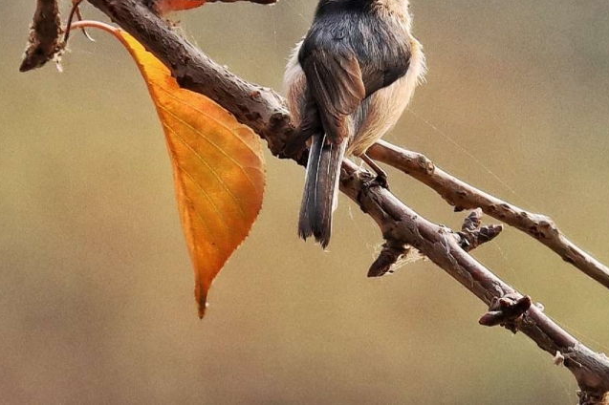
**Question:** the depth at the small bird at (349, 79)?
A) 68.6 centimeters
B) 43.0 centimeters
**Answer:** B

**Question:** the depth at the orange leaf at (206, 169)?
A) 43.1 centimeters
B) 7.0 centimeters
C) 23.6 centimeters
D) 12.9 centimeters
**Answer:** A

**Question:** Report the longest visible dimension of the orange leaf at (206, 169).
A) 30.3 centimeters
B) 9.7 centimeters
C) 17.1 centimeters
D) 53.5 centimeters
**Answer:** B

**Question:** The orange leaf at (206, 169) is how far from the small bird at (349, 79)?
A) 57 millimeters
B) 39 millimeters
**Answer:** A

